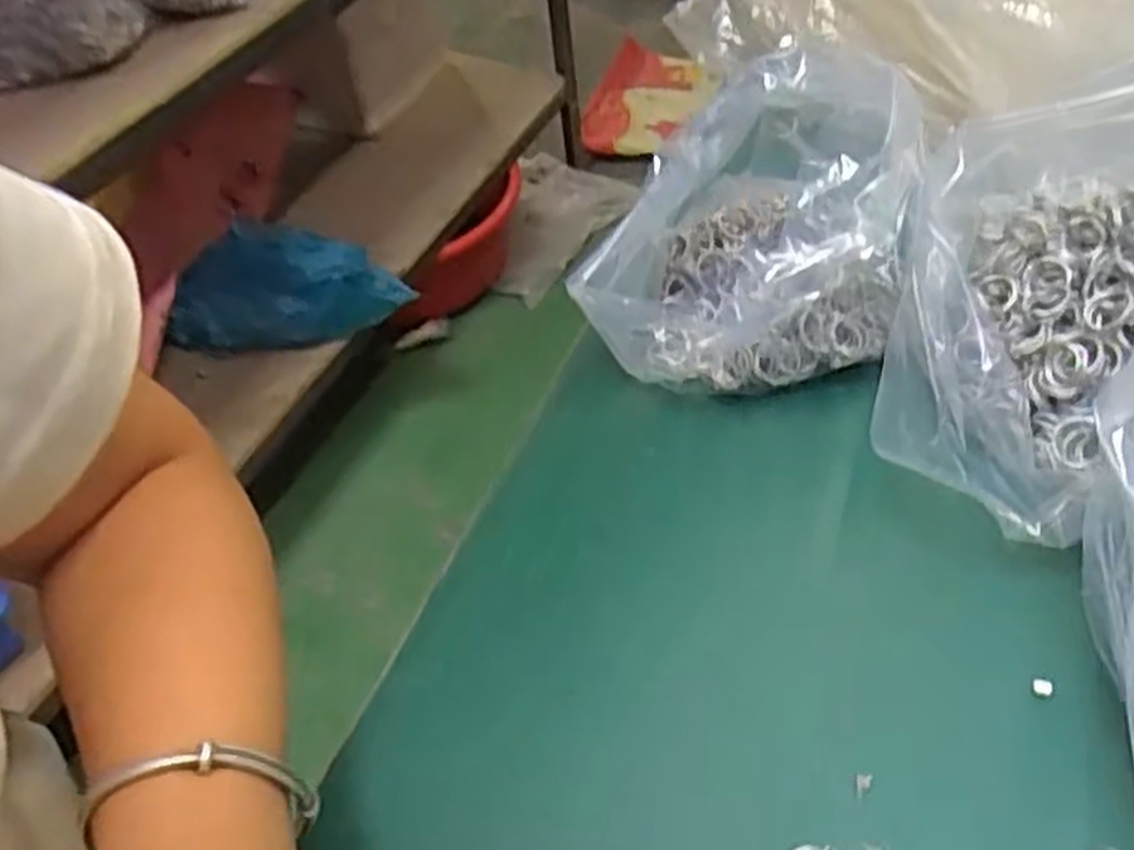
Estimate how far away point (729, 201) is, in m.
0.391
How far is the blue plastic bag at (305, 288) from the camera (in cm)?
118.5
